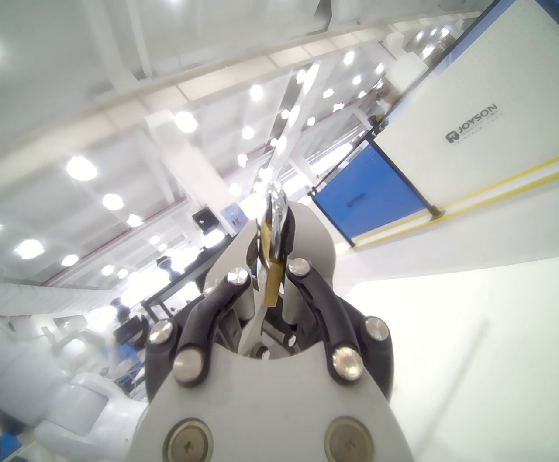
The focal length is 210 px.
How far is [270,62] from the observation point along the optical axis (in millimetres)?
3253

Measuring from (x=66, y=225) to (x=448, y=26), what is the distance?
9486 millimetres

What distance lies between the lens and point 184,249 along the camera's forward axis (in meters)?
5.929

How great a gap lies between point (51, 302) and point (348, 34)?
831.8cm

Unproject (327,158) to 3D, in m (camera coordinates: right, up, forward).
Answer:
(1.618, 1.893, 6.155)

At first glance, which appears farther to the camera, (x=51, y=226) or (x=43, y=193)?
(x=51, y=226)

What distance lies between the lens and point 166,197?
15.534 ft

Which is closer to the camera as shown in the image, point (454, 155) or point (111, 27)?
point (454, 155)

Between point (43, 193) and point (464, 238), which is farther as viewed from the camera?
point (43, 193)

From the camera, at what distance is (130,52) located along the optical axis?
240.3cm

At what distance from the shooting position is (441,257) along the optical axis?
1551mm

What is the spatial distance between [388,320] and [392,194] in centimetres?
238.9

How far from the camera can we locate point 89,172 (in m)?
2.979

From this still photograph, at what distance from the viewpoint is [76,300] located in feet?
15.916

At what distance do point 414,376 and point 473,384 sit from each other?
3.18 inches

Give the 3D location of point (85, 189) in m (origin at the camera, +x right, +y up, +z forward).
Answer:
(-2.975, 0.527, 3.231)

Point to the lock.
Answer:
(271, 266)

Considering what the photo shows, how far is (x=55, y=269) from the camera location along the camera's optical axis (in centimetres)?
420.4
